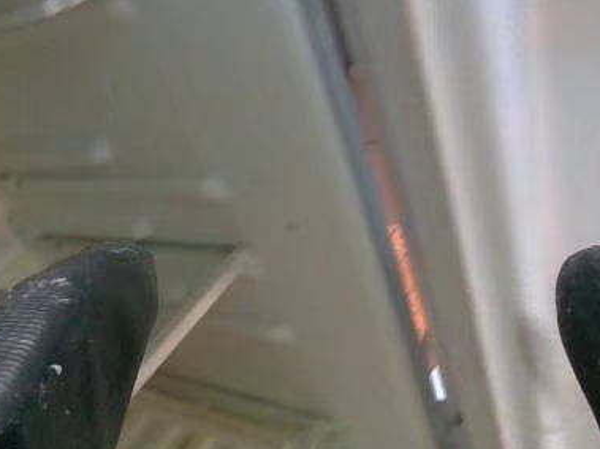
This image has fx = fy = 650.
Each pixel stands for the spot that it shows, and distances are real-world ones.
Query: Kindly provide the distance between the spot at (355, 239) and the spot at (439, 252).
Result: 2.2 in
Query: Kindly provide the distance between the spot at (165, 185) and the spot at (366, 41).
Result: 7.1 in
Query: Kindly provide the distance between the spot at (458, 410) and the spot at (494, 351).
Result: 3.9 in
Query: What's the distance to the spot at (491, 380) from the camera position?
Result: 14.0 in
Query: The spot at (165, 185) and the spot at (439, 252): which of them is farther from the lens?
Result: The spot at (165, 185)
